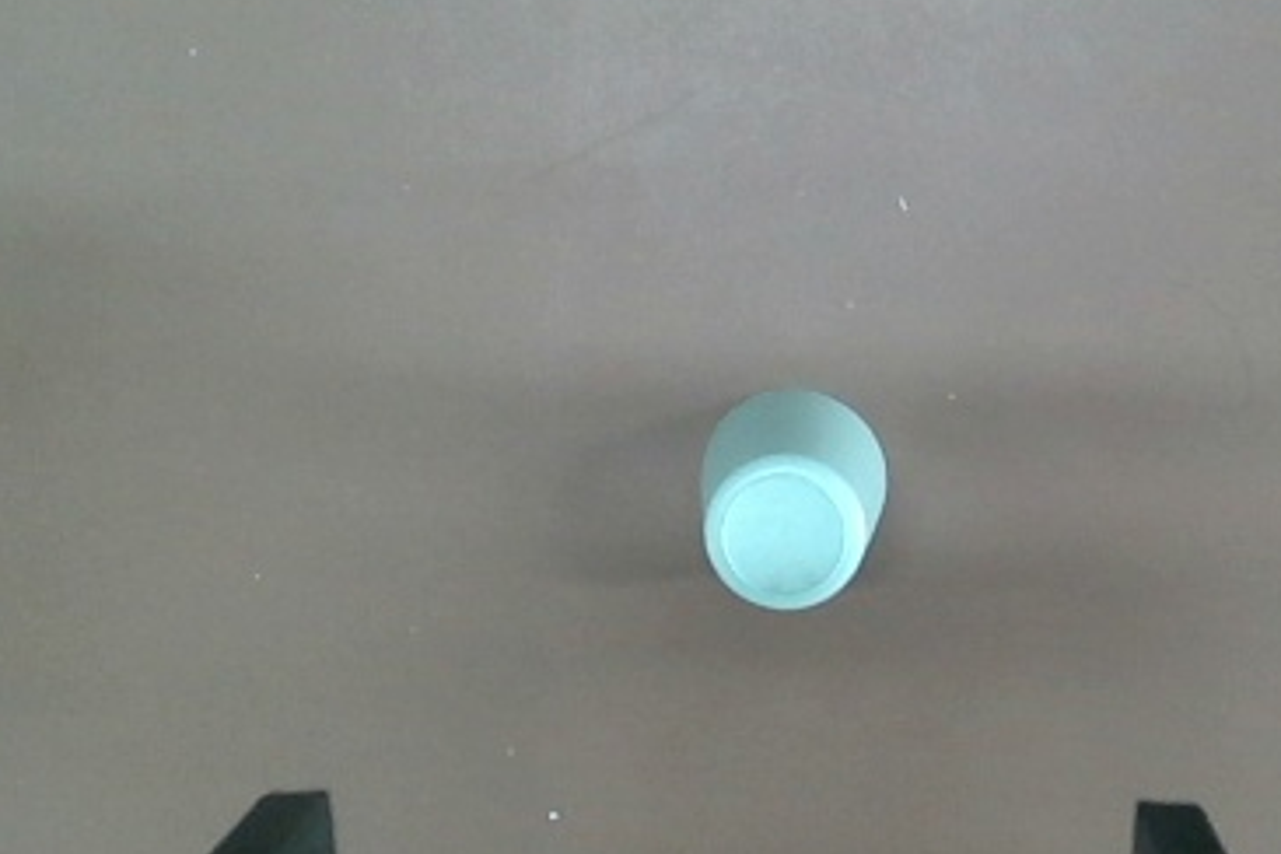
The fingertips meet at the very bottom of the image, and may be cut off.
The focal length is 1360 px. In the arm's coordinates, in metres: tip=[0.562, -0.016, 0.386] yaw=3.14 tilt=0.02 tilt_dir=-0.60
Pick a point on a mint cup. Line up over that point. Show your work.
Mint cup: pixel (792, 498)
Where the gripper would land: (816, 387)
Error right in the picture ≈ -0.007 m
Error up in the picture ≈ -0.027 m
Picture right, in the arm's axes = (cos(yaw), sin(yaw)) = (cos(3.14), sin(3.14)) = (-1.000, 0.002)
Picture up, in the arm's axes = (-sin(yaw), cos(yaw)) = (-0.002, -1.000)
Move = error right · picture right + error up · picture up = -0.007 · (-1.000, 0.002) + (-0.027) · (-0.002, -1.000) = (0.007, 0.027) m
New position = tip + move = (0.562, -0.016) + (0.007, 0.027) = (0.569, 0.011) m
Distance to move = √(0.007² + 0.027²) = 0.028 m
Lined up already (within 0.02 m)? 0.028 ≥ 0.02, so no
